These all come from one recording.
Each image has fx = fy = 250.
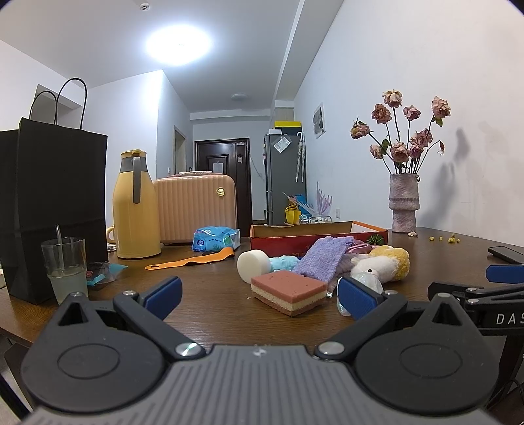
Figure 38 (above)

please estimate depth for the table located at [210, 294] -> 0.38 m.
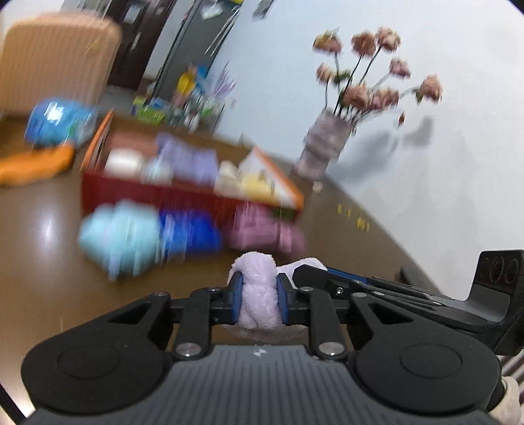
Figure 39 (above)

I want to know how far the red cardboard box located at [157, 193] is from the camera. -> 0.26 m.
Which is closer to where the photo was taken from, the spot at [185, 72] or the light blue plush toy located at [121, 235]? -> The light blue plush toy located at [121, 235].
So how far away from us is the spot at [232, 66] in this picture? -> 1.99 m.
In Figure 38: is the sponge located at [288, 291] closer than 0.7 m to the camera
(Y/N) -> Y.
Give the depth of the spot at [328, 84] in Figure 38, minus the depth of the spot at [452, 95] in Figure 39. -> 1.55 m.
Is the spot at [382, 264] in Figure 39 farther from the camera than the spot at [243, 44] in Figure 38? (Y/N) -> N.
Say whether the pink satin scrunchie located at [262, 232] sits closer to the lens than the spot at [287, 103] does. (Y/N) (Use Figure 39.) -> Y.
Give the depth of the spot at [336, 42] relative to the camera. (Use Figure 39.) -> 0.44 m.
